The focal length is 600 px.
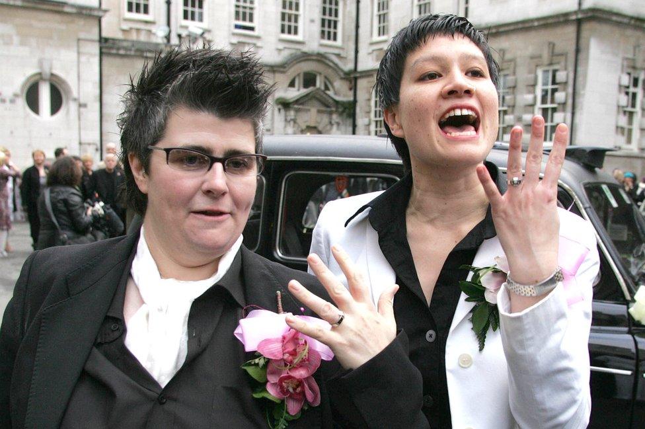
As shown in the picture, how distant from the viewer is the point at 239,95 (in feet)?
5.70

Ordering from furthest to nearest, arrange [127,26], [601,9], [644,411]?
1. [127,26]
2. [601,9]
3. [644,411]

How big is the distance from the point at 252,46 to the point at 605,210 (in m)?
2.46

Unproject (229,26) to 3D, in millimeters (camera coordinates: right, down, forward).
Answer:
(-3816, -7714, 24672)

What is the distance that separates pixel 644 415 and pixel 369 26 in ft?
81.7

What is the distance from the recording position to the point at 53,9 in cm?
1952

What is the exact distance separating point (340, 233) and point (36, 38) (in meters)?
20.4

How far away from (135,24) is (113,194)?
15.1 m

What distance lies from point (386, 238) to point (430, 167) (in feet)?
0.94

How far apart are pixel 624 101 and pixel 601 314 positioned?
18.6 m

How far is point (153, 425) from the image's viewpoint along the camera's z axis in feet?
5.04

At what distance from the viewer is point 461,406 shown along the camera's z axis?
1790 mm

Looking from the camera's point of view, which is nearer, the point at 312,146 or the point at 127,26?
the point at 312,146

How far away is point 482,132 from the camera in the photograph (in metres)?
1.94

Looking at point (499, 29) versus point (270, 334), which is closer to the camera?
point (270, 334)

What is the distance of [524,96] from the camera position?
20344mm

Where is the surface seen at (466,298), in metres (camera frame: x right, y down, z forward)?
(0.44, 0.25, 1.82)

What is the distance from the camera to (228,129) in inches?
67.8

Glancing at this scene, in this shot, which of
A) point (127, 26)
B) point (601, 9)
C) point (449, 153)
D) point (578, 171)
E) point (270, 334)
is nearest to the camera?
point (270, 334)

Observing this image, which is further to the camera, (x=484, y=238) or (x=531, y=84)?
(x=531, y=84)

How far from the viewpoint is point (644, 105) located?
19828 millimetres

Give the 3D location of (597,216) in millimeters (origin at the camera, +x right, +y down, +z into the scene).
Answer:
(1578, 11, 3449)

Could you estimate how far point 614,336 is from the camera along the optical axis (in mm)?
3068
